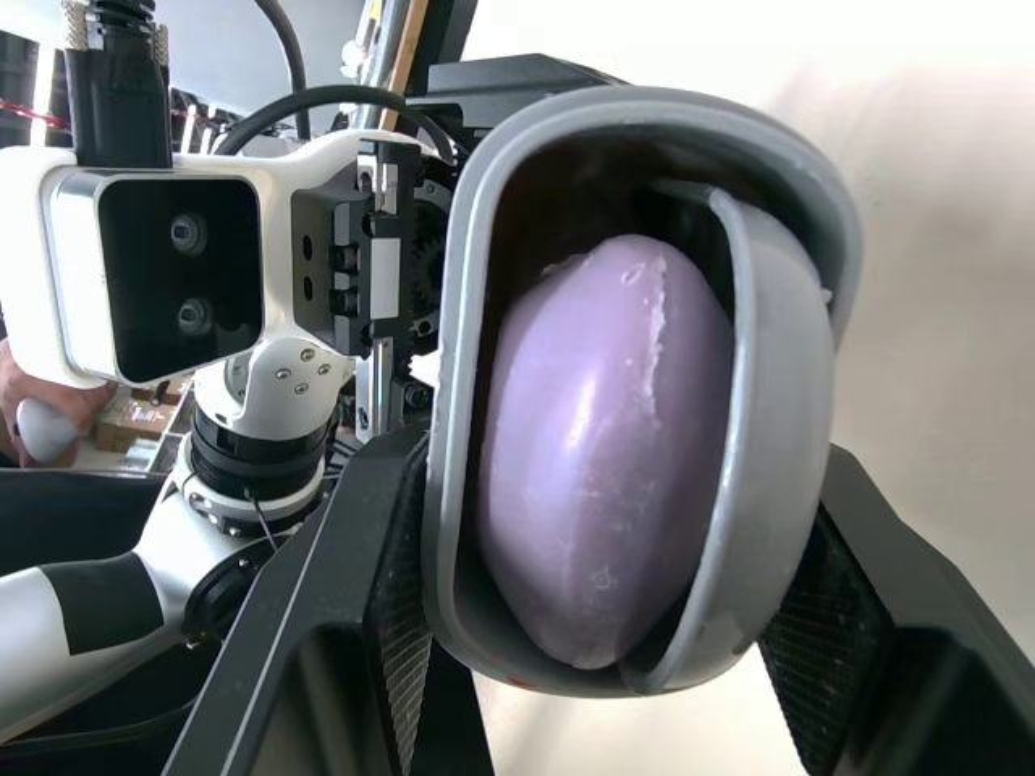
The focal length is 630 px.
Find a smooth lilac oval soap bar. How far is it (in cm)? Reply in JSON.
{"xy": [608, 396], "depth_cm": 5.6}
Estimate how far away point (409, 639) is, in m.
0.07
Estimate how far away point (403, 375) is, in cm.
15.0
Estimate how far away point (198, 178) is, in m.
0.13
